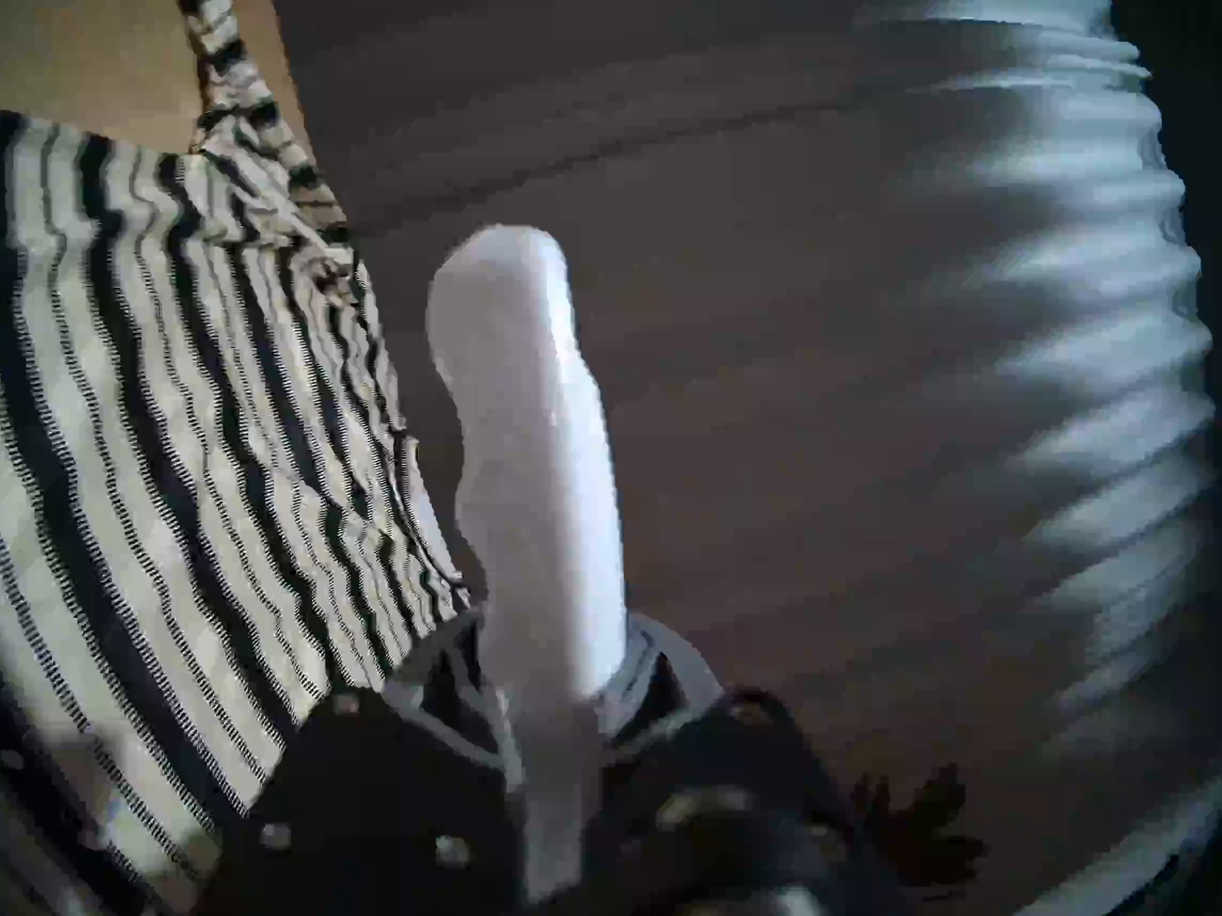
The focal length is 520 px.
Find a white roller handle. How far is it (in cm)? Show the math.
Location: (537, 512)
Opposite edges: (483, 566), (620, 545)
Size in the image = sqrt((620 - 483)^2 + (566 - 545)^2) = 139 px
Physical size ≈ 2.3 cm
Depth = focal length * physical size / size in the image = 520 * 2.3 / 139 = 8.6 cm
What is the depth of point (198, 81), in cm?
27.7
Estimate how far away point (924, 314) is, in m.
1.07
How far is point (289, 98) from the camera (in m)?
0.42
